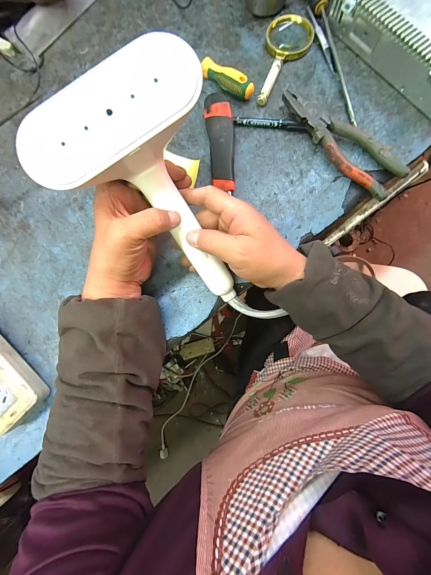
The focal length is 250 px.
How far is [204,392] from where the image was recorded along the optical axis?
111.8 centimetres

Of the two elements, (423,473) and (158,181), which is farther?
(158,181)

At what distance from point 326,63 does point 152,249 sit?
37.8cm

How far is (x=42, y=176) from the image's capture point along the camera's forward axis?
0.695 ft

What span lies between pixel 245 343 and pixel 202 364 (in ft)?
1.831

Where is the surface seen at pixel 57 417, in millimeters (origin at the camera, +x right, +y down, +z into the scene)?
(-164, 135, 264)

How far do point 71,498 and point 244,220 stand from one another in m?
0.320

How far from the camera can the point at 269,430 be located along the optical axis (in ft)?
0.956

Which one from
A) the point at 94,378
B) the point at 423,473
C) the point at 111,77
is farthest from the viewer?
the point at 94,378

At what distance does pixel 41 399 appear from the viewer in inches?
12.82

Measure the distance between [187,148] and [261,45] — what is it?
0.200 meters

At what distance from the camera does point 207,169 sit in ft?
1.215

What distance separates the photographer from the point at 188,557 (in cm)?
18.6

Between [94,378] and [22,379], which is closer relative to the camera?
[94,378]

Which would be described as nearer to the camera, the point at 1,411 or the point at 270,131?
the point at 1,411

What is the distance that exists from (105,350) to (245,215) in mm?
203

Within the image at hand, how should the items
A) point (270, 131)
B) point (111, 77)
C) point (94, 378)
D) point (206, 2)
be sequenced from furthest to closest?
point (206, 2), point (270, 131), point (94, 378), point (111, 77)

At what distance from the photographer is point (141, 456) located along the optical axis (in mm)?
302

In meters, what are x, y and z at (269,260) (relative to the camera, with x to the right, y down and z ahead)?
(0.057, -0.029, 0.268)

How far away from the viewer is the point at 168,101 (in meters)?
0.211

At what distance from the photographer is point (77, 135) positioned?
210 mm

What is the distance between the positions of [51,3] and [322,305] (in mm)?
595

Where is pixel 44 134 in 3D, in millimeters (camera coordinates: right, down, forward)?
(-140, -125, 208)
